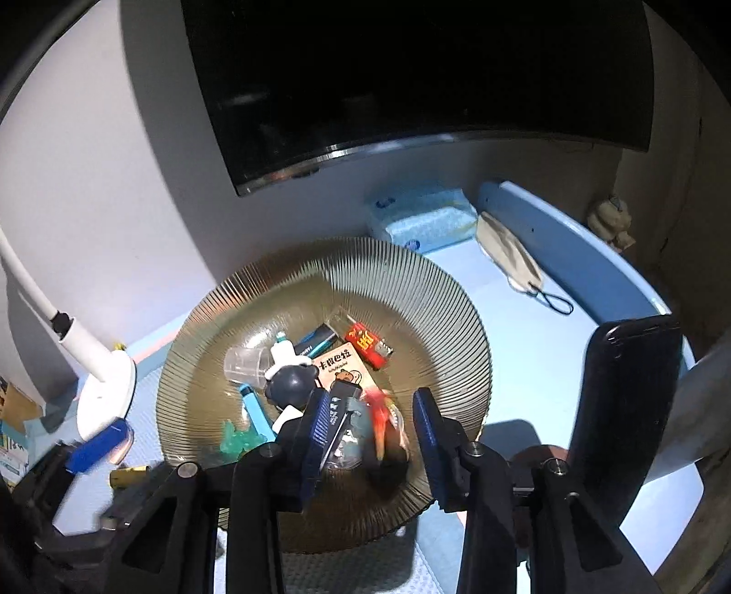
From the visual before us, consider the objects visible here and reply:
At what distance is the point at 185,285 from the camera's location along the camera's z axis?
347 millimetres

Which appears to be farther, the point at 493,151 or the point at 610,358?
the point at 493,151

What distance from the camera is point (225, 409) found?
0.767 ft

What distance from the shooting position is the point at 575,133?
28.8cm

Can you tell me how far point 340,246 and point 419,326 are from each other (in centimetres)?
11.6

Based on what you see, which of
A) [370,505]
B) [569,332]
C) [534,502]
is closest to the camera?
[534,502]

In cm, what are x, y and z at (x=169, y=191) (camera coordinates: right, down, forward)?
(-24.3, -15.9, 25.3)

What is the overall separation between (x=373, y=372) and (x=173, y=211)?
0.312 meters

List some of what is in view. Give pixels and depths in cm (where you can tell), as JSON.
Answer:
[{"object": "red box", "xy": [370, 350], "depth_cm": 26.2}, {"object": "blurred red toy", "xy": [382, 414], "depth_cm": 20.7}, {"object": "blue lighter", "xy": [256, 407], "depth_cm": 22.0}, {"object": "ribbed glass plate", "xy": [411, 293]}]

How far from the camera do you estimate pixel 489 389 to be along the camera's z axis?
16.8cm

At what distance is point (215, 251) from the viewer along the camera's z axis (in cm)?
34.1

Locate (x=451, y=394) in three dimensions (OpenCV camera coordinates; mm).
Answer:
(64, 57, 208)

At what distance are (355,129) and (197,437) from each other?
0.991 ft

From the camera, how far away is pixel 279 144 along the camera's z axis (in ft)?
0.643

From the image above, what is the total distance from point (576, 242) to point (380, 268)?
241 mm

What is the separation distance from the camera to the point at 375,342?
10.43 inches

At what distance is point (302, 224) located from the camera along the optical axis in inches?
14.76

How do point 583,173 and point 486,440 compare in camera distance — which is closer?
point 486,440
